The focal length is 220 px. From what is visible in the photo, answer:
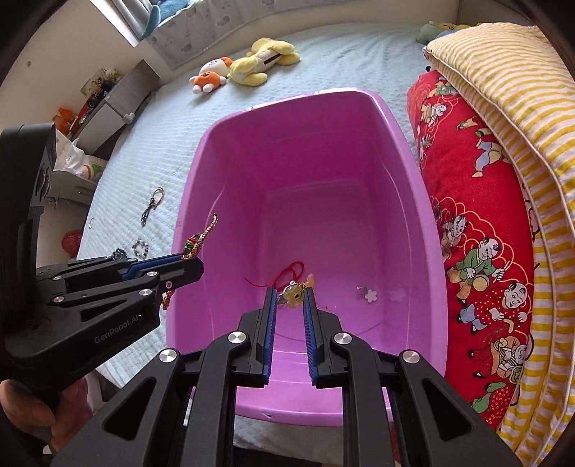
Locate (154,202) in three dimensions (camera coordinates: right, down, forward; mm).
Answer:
(-386, -125, 543)

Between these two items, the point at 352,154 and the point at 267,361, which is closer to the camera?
the point at 267,361

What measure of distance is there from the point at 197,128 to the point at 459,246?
0.730 metres

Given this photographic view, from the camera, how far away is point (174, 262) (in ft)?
0.459

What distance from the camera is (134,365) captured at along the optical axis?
0.404m

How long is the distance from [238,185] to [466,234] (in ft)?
1.050

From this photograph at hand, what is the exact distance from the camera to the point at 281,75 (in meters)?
0.569

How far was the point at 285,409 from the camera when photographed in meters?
0.141

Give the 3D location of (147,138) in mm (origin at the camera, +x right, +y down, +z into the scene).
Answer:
(-598, -455, 715)

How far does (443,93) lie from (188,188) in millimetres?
367

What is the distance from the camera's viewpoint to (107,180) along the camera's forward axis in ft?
2.425

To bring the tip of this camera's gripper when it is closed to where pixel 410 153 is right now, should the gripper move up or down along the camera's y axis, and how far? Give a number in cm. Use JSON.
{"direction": "up", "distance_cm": 12.5}

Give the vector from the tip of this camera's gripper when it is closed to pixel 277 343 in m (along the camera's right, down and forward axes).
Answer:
(-0.020, 0.124, 0.207)

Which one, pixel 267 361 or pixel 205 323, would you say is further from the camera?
pixel 205 323

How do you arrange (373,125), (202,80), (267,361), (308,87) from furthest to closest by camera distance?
(202,80) → (308,87) → (373,125) → (267,361)

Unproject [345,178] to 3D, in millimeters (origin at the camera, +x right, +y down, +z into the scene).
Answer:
(102, -122, 382)

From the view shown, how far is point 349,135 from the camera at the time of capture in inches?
11.32

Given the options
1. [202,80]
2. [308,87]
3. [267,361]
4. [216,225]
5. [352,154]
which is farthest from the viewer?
[202,80]

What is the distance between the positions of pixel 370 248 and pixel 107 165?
1.261 meters

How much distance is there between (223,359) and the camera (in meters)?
0.066

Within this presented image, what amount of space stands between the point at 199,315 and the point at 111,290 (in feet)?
0.515

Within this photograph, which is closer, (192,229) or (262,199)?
(192,229)

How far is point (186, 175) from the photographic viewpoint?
53.4cm

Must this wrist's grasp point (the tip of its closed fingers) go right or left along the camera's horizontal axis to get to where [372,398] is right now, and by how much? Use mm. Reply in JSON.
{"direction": "right", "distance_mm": 23}

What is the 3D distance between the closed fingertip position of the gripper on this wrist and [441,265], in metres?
0.118

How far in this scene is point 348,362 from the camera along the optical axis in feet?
0.220

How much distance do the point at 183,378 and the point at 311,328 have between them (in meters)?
0.055
